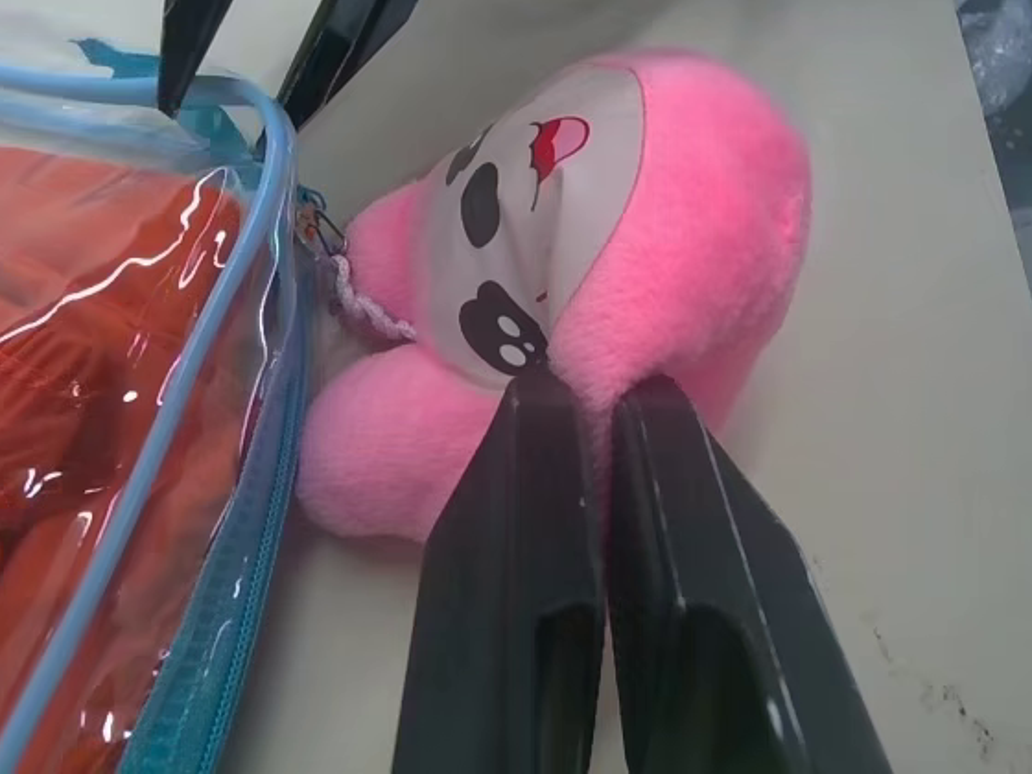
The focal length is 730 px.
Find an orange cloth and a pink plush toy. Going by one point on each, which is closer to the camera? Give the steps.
Orange cloth: at (82, 262), depth ≈ 13.3 cm
Pink plush toy: at (614, 234), depth ≈ 9.0 cm
Comparison: 9.0 < 13.3
Answer: pink plush toy
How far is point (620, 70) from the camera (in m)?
0.112
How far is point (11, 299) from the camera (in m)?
0.126
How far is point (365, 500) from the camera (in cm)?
12.4
